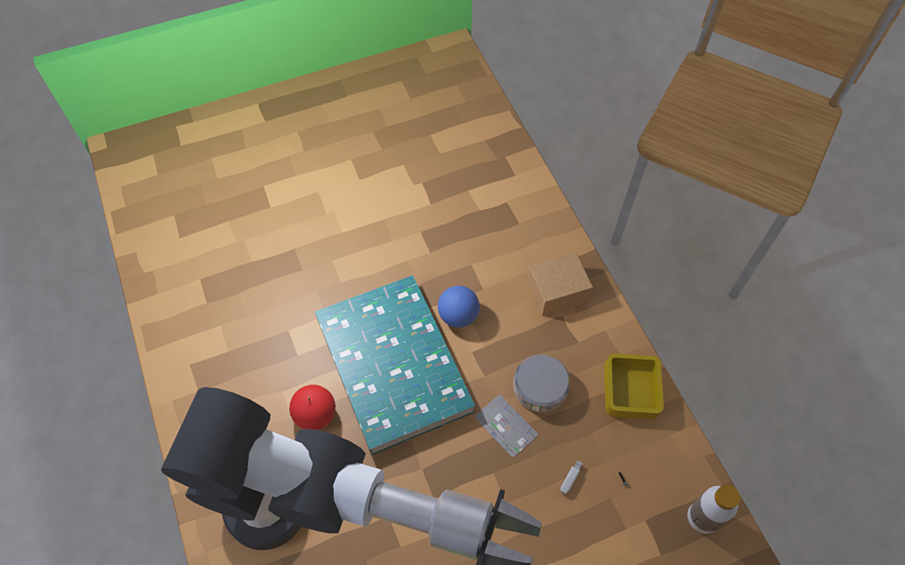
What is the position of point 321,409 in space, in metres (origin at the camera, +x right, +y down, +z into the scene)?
(-0.190, 0.185, 1.162)

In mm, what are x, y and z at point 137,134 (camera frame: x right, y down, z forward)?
(-582, -274, 1484)

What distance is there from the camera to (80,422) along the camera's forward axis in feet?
7.139

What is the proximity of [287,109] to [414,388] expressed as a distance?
63.1 centimetres

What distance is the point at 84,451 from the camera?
7.009ft

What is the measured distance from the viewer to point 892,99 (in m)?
2.764

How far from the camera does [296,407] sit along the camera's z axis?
3.816 feet

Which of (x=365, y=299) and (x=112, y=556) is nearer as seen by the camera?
(x=365, y=299)

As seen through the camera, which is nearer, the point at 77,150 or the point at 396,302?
the point at 396,302

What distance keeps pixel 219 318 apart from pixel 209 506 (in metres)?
0.400

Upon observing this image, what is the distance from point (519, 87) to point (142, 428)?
5.362 ft

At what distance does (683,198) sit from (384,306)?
155.9 cm

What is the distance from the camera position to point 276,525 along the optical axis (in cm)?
110.2

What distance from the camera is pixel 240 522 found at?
1.104m

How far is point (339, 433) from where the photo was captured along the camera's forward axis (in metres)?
1.204

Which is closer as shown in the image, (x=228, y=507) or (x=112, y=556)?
(x=228, y=507)

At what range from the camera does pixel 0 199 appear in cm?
253.7
